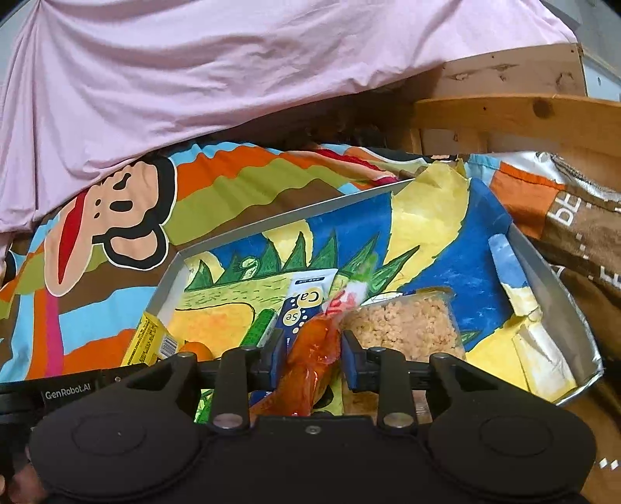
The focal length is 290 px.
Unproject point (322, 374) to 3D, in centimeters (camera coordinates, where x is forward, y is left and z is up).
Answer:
(13.8, -0.4, -5.3)

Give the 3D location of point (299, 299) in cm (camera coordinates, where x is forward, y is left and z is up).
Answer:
(24.6, 1.2, -2.7)

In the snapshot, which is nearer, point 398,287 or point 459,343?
point 459,343

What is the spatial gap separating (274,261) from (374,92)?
50.4 cm

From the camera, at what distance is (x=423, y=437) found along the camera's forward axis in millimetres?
50

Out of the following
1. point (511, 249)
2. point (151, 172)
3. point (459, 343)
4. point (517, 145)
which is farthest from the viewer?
point (151, 172)

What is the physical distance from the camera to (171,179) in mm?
436

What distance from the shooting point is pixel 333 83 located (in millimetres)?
428

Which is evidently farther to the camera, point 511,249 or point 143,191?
point 143,191

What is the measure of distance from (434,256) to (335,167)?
227mm

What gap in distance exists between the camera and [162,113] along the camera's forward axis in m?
0.451

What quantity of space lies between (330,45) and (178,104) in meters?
0.302

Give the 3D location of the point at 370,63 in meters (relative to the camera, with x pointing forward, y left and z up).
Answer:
(0.407, -0.098, 0.354)

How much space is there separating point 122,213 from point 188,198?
0.128 metres

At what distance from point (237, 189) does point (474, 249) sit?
0.313 m

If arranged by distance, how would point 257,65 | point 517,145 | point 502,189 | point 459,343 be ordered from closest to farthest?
1. point 459,343
2. point 502,189
3. point 517,145
4. point 257,65

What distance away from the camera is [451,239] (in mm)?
246

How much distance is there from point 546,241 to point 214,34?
0.587 metres

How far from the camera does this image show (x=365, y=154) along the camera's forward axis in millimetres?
438

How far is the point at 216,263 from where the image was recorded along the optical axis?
0.353 metres

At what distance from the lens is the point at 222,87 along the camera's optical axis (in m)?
0.437

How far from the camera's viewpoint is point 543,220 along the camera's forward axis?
18.1cm

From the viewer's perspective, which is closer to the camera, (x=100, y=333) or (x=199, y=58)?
(x=100, y=333)
